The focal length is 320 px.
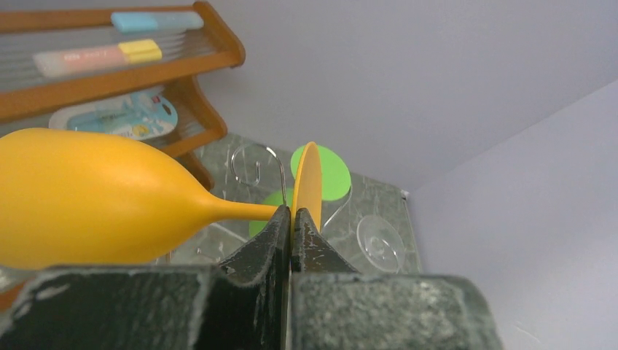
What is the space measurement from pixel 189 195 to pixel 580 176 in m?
0.857

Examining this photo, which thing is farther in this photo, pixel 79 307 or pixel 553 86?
pixel 553 86

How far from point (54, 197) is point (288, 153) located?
703 millimetres

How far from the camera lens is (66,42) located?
0.317 m

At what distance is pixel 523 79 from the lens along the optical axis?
0.671m

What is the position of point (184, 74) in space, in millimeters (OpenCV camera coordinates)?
(-150, -125, 379)

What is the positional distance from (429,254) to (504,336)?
0.282m

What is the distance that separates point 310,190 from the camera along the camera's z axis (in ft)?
0.568

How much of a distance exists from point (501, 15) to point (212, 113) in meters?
0.529

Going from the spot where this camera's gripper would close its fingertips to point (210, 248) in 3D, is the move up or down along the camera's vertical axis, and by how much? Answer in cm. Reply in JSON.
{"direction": "down", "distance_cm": 11.8}

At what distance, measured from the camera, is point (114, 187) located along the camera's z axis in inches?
5.93

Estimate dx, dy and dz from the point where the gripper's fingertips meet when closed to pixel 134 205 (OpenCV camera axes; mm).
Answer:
(-78, -4, 3)

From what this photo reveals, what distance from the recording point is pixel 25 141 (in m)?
0.152

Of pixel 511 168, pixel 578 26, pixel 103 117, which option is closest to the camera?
pixel 103 117

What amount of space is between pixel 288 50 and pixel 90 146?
482mm

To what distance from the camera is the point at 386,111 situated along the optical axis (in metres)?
0.737

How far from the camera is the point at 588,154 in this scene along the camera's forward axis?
0.694m

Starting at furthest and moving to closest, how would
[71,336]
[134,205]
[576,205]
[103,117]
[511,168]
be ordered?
[511,168], [576,205], [103,117], [134,205], [71,336]

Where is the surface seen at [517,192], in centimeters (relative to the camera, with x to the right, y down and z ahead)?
(53.7, 4.1, 79.7)

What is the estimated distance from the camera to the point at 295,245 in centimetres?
10.0

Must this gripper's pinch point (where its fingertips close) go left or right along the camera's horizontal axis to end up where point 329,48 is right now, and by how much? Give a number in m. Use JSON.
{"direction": "right", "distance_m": 0.046}

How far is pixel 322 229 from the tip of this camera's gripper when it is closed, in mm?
635

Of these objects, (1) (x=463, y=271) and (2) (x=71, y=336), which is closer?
(2) (x=71, y=336)

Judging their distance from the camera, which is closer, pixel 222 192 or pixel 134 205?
pixel 134 205

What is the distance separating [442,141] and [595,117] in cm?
32.1

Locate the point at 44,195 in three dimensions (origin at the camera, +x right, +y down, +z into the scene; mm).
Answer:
(-121, 9, 142)

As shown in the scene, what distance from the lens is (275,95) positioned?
0.678 meters
